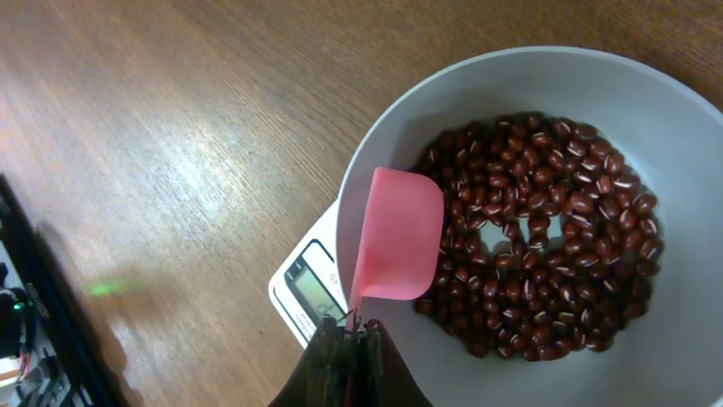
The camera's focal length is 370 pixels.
Of the two, the point at (508, 362) and the pink scoop at (398, 244), the one nearest the camera is the pink scoop at (398, 244).
The estimated depth of the point at (190, 332) from the camera is 30 cm.
The distance separating the point at (536, 165) and the pink scoop at (398, 244) is roughly 6 cm.
Looking through the camera, the point at (409, 353) is about 13 cm away.
